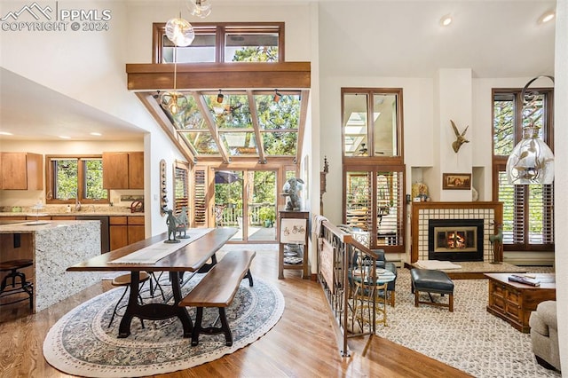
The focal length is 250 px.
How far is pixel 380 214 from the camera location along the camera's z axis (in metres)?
5.34

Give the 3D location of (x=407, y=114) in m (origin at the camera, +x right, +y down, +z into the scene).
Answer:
(2.60, -1.56, 5.30)

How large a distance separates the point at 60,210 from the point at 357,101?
6.77 meters

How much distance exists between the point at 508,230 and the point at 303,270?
466 centimetres

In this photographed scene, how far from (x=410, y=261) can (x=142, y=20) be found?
656 cm

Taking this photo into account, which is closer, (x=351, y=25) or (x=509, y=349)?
(x=509, y=349)

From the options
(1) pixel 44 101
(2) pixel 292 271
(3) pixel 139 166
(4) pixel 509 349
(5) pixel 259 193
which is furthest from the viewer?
(5) pixel 259 193

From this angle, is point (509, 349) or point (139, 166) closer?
point (509, 349)

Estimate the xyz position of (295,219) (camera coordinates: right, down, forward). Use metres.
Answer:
(0.17, 0.48, 3.92)

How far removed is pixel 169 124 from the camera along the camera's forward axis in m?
5.13

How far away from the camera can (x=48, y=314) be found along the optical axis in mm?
2857

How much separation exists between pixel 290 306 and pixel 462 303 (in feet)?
7.79

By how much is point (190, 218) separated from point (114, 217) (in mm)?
1631

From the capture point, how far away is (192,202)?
6332 millimetres

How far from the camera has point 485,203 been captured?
16.4ft

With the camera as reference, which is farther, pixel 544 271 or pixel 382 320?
pixel 544 271

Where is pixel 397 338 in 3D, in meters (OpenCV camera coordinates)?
(1.12, 1.48, 2.49)

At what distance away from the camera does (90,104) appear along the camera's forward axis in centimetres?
335

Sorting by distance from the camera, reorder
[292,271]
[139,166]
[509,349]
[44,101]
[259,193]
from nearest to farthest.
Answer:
[509,349] < [44,101] < [292,271] < [139,166] < [259,193]

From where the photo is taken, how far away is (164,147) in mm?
5141

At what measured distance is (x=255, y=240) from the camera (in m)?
6.41

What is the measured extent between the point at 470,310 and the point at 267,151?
4726 mm

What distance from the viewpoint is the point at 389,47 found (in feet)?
15.3
